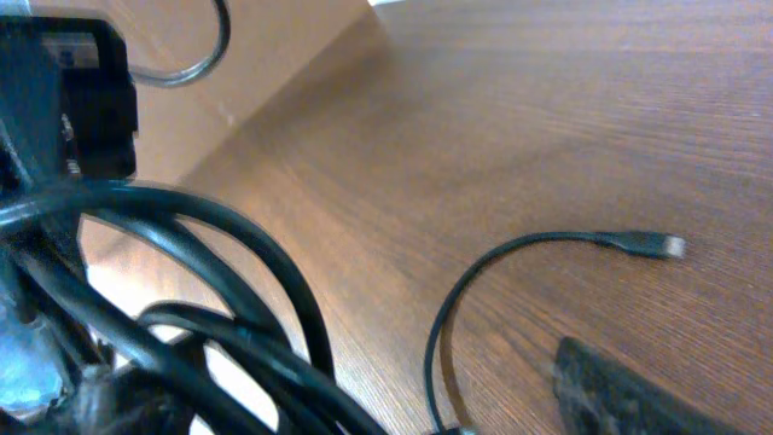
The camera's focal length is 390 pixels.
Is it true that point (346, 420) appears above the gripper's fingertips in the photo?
Nope.
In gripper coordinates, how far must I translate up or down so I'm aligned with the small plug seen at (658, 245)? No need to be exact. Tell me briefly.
It's 4 cm down in the gripper's frame.
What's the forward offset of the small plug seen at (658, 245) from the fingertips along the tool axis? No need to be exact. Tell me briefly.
The small plug seen at (658, 245) is 12 cm ahead.
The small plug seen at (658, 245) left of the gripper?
nope
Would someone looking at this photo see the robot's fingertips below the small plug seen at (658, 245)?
Yep.
